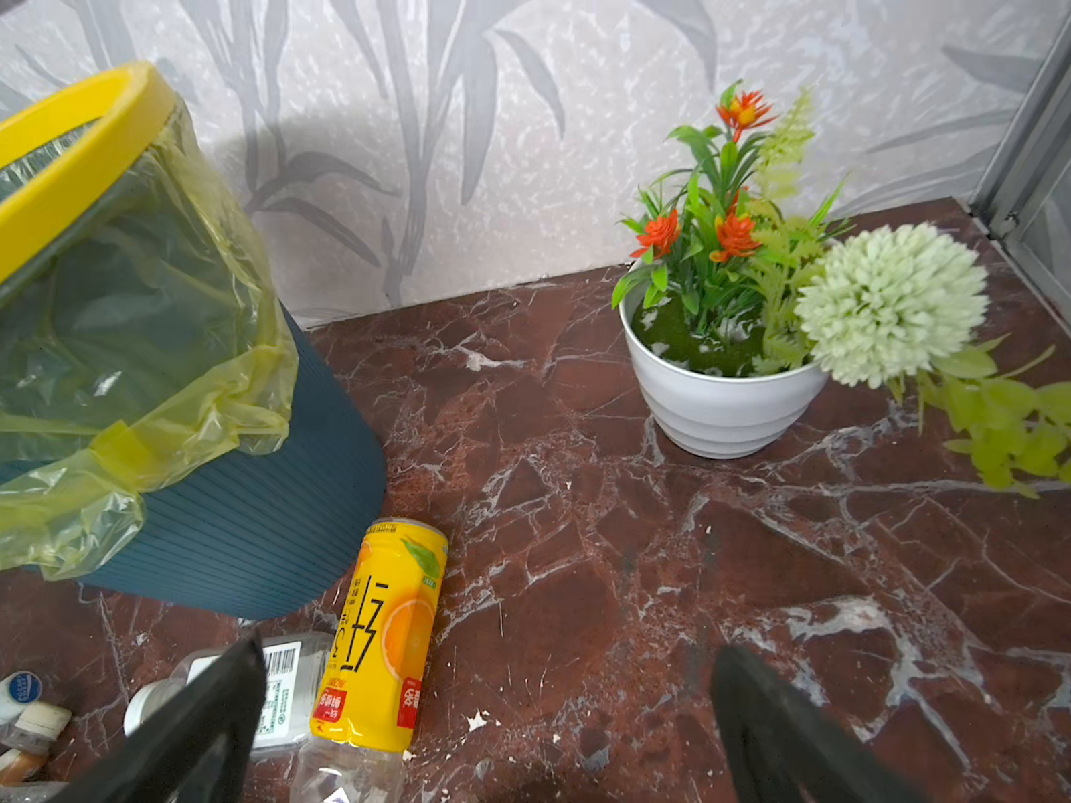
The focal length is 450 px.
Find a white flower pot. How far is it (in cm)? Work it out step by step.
Pixel: (719, 416)
Opposite edges: (629, 353), (790, 424)
Apparent span = √((790 - 629)² + (424 - 353)²) = 176 px
Real span ≈ 10.5 cm
Distance = focal length · real span / apparent span = 450 · 10.5 / 176 = 26.8 cm
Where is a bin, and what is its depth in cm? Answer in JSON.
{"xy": [112, 427], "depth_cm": 18.9}
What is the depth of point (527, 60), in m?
0.377
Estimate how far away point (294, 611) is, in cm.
37.7
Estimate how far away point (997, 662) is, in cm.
23.3
